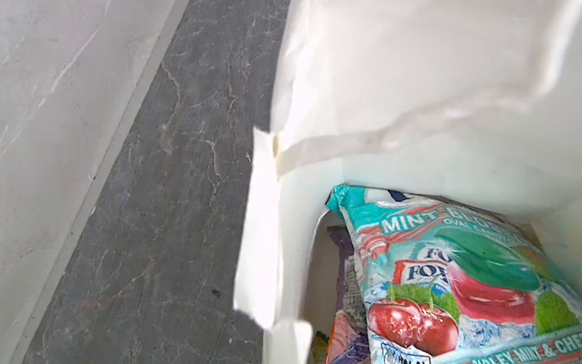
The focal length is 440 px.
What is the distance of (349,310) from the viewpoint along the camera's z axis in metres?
0.209

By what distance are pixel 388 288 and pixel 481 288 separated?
0.043 metres

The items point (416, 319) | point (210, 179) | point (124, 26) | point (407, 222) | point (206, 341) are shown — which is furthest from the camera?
point (124, 26)

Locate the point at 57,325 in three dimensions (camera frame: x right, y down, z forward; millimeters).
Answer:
(-227, 129, 431)

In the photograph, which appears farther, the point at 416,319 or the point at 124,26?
the point at 124,26

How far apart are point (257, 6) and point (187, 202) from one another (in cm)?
19.8

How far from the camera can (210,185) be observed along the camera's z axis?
41.1cm

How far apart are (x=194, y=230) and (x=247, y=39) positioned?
18.4 cm

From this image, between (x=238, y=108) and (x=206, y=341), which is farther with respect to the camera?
(x=238, y=108)

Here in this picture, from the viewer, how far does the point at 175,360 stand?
378 mm

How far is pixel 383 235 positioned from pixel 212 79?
0.926ft

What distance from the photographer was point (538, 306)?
20.8 cm

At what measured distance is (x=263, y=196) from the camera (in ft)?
0.311

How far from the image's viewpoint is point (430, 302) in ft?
0.664

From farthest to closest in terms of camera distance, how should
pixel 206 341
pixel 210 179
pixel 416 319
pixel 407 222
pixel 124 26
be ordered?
pixel 124 26 > pixel 210 179 > pixel 206 341 > pixel 407 222 > pixel 416 319

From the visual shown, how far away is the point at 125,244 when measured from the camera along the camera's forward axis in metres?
0.428

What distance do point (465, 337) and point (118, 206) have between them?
352 mm

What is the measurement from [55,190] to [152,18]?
20.4cm

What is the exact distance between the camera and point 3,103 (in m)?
0.382

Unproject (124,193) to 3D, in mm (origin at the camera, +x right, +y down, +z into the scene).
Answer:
(-168, 10, 444)

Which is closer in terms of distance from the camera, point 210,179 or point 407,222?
point 407,222

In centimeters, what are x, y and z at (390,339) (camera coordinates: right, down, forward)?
(4.2, 6.2, 19.6)

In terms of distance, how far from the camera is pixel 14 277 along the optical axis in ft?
1.439
